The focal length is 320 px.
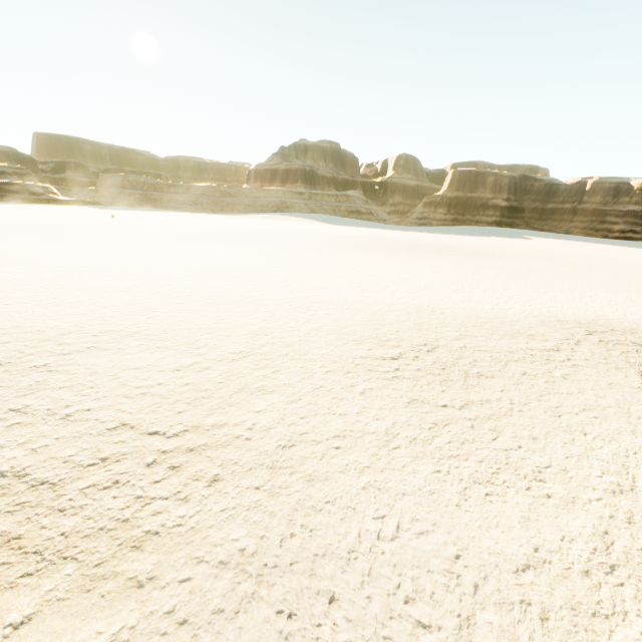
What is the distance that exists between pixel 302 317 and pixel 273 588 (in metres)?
5.97

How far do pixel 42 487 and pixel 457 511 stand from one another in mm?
3701

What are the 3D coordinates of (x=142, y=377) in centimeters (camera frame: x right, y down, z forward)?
(-262, 83, 472)

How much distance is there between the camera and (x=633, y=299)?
12.4m

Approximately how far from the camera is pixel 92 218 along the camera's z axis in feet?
139

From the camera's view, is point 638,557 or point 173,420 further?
point 173,420

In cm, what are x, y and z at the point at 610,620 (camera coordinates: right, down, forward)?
(192, 199, 213)

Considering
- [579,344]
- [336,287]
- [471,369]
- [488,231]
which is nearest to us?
[471,369]

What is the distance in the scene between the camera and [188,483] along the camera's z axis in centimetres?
298

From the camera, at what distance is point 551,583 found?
233cm

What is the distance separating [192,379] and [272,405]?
1.39 m

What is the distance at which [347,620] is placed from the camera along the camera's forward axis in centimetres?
205

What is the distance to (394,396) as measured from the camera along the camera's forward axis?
15.2 ft

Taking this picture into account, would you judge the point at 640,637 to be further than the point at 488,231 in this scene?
No

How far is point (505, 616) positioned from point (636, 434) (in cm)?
348

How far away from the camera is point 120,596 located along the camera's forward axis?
82.6 inches

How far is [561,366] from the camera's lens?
19.6 ft

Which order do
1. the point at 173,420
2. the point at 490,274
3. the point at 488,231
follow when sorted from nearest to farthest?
the point at 173,420 < the point at 490,274 < the point at 488,231

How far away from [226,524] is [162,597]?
60cm

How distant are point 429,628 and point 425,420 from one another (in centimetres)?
229

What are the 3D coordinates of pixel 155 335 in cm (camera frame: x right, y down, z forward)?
(-321, 28, 625)

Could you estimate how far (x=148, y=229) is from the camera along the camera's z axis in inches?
1205
